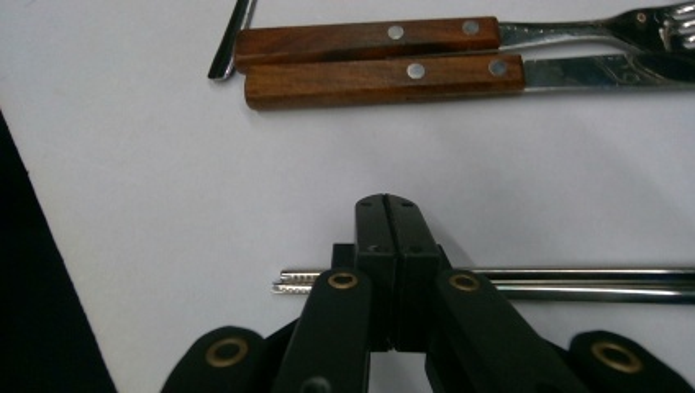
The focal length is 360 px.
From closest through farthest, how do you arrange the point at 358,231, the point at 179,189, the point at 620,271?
1. the point at 358,231
2. the point at 620,271
3. the point at 179,189

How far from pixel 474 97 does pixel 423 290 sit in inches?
3.28

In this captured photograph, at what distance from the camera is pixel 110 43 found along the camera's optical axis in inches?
6.00

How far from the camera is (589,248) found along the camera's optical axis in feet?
0.353

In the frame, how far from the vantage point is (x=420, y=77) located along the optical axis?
0.398 feet

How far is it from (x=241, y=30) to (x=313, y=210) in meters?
0.075

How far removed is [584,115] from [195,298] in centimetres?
14.3

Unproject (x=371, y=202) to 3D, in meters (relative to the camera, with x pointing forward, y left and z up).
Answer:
(0.101, -0.007, -0.002)

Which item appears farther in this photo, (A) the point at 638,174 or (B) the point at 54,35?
(B) the point at 54,35

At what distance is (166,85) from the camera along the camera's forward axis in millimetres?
142

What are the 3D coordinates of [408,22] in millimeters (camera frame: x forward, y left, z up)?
(130, -23, 64)

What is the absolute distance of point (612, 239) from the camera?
0.353 ft

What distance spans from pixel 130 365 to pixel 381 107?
0.117m

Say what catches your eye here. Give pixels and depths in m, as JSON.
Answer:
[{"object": "metal chopsticks", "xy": [572, 285], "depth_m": 0.104}, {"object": "wooden-handled fork", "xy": [369, 40], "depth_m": 0.128}]

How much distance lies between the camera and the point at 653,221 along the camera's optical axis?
0.108 metres

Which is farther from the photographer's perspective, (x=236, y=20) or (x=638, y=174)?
(x=236, y=20)

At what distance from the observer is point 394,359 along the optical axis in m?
0.095

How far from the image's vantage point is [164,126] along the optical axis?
135 mm
